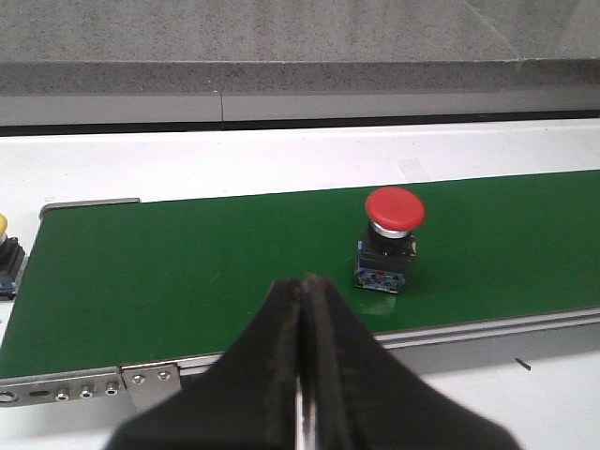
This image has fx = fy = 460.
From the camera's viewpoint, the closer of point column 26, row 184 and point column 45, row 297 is point column 45, row 297.
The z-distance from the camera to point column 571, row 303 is thirteen inches.
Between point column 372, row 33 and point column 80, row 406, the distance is twenty inches.
